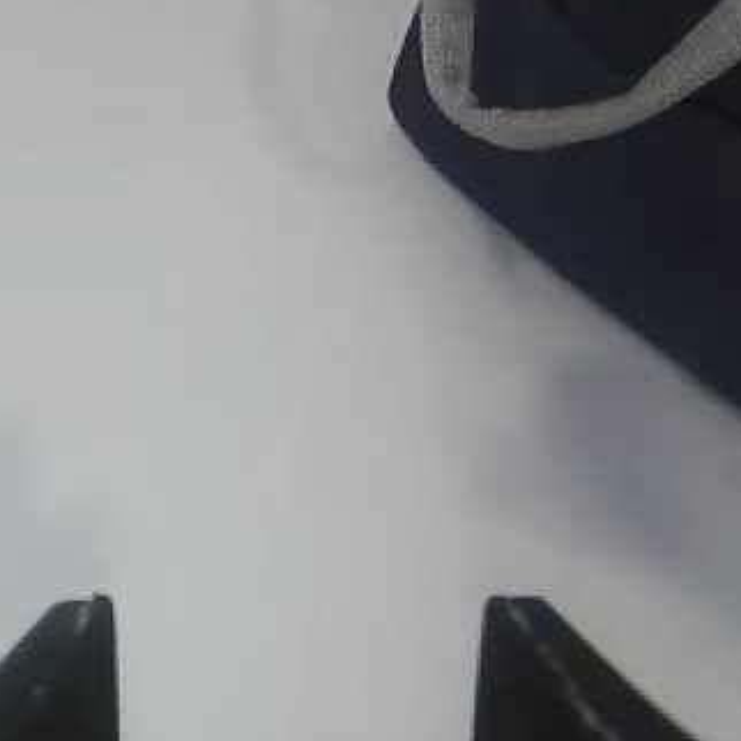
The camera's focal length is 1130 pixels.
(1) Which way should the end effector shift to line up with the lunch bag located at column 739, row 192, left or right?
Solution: The lunch bag located at column 739, row 192? right.
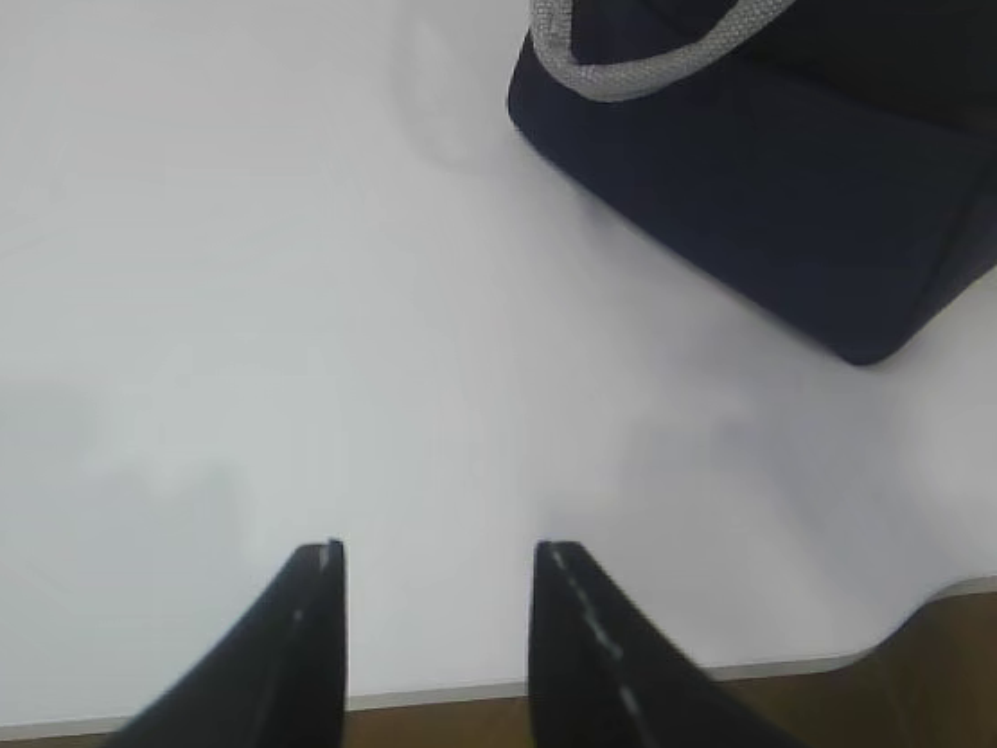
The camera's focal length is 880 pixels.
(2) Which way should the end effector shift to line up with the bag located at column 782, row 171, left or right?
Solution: The bag located at column 782, row 171? right.
